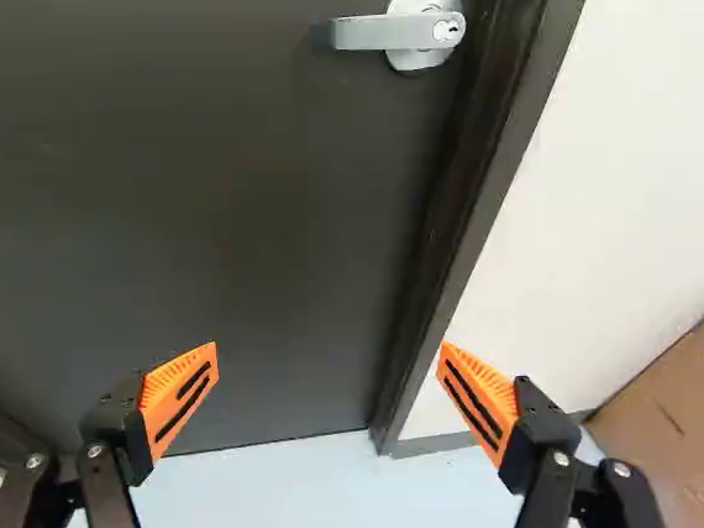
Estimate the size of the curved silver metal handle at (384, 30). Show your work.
Physical span ≈ 13.1 cm
Endpoints: (327, 32), (464, 29)
Span in pixels = sqrt((464 - 327)^2 + (32 - 29)^2) = 137 px
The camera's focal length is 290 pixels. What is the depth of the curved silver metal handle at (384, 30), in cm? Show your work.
Depth = focal length * physical span / span in pixels = 290 * 13.1 / 137 = 27.7 cm
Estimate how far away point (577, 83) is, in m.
0.32
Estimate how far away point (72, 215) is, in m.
0.40
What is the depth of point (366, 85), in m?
0.36
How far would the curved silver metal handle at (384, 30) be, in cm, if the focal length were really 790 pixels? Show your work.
Depth = focal length * physical span / span in pixels = 790 * 13.1 / 137 = 75.5 cm
